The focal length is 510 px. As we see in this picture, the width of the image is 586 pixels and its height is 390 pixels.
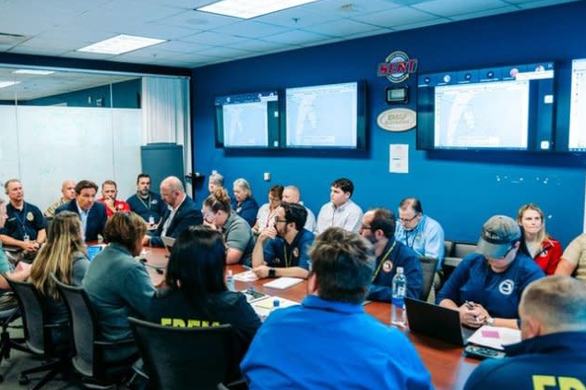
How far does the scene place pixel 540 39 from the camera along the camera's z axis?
4486 mm

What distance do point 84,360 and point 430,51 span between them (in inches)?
166

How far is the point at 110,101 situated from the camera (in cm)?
802

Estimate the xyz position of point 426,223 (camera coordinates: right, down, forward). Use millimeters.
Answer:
(1208, 255, 4656)

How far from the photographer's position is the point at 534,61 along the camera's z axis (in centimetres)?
445

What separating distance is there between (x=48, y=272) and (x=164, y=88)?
505 centimetres

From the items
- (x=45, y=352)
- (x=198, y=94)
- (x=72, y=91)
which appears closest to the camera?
(x=45, y=352)

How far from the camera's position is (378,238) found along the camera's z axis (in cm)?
317

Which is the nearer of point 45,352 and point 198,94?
point 45,352

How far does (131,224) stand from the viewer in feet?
9.00

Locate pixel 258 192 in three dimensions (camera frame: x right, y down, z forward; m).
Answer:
(-0.48, -0.03, 7.06)

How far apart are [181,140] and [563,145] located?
17.4ft

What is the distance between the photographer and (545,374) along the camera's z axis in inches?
52.2

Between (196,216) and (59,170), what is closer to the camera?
(196,216)

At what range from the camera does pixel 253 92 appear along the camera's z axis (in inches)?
266

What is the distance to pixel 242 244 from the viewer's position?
13.0ft

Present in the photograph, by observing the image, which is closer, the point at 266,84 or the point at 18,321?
the point at 18,321

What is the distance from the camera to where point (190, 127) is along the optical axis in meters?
7.90

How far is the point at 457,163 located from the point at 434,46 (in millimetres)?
1186

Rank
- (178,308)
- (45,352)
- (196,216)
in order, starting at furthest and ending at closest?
(196,216), (45,352), (178,308)

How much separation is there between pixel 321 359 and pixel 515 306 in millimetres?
1585

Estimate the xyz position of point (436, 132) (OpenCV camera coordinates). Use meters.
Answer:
(1.42, -0.61, 5.08)

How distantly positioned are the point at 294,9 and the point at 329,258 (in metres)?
3.17
